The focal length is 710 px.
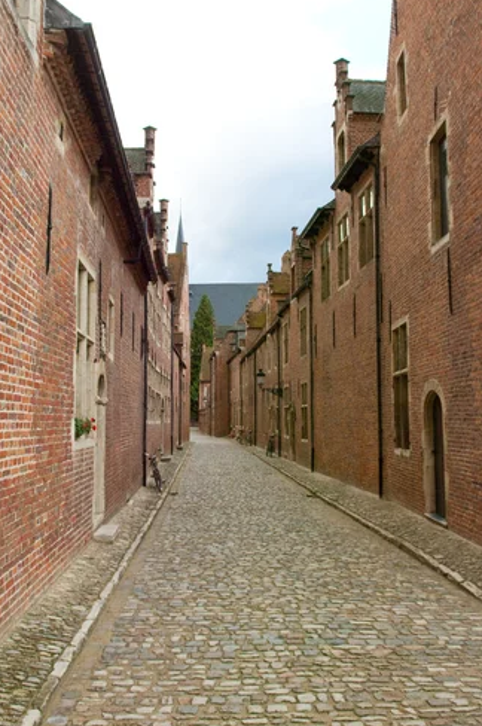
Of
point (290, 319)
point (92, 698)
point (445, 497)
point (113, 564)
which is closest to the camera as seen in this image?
point (92, 698)

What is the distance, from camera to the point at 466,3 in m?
9.55

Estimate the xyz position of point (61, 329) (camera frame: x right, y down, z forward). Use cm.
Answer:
(-187, -35, 739)

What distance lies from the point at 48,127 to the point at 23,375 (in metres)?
2.40

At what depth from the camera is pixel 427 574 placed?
25.6ft

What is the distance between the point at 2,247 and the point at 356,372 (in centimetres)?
1260

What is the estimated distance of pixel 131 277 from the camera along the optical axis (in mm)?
14914

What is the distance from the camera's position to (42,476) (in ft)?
21.0

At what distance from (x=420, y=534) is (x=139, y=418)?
8.48m

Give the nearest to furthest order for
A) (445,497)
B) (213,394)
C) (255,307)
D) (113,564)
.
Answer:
1. (113,564)
2. (445,497)
3. (255,307)
4. (213,394)

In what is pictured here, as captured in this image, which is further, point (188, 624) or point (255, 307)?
point (255, 307)

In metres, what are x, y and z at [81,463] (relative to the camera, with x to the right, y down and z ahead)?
(-1.90, 1.19, 8.42)

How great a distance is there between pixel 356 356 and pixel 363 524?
6028 millimetres

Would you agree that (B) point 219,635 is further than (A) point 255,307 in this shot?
No

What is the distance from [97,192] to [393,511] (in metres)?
7.41

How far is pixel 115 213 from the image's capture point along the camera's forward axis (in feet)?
38.2

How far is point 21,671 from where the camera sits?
174 inches

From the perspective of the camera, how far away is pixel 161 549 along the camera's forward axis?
9.34m

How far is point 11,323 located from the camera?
529 cm

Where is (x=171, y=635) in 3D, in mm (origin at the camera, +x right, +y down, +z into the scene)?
(-541, 2134, 5559)

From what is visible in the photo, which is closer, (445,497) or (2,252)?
(2,252)

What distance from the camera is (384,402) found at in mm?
14513

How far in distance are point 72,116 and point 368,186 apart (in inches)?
366
